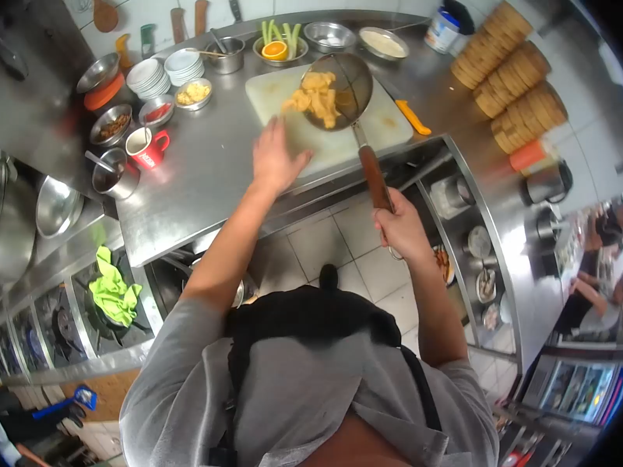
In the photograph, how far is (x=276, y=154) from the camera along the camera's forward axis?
0.425 meters

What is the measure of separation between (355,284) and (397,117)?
3.238ft

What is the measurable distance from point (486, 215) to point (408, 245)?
561 millimetres

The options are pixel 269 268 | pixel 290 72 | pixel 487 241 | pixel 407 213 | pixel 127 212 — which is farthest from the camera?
pixel 269 268

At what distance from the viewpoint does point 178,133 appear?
1.736 feet

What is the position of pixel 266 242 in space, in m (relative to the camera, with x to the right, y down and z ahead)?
(-0.264, 0.053, 1.395)

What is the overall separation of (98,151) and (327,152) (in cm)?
60.2

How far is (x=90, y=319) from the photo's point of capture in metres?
0.503

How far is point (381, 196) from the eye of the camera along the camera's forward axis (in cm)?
42.0

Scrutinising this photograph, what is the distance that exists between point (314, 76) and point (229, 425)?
0.629 m

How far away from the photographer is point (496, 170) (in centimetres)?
75.1

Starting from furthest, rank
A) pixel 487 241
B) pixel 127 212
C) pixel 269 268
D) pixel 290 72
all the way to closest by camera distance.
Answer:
pixel 269 268 > pixel 487 241 > pixel 290 72 > pixel 127 212

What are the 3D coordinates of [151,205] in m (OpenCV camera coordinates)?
(-0.391, -0.069, 0.494)

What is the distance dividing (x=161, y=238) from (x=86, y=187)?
254 mm

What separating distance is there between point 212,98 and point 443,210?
989 millimetres

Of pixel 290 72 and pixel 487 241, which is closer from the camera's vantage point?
pixel 290 72

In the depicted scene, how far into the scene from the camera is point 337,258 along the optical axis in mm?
1389

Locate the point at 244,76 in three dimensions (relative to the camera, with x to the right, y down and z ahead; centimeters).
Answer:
(-21.5, -52.9, 65.5)

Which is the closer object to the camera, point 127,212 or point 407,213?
point 407,213

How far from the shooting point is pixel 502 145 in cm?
69.7

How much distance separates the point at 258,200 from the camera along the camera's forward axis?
403 millimetres

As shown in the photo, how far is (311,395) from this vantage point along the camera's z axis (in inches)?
7.01

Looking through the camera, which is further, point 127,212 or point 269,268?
point 269,268
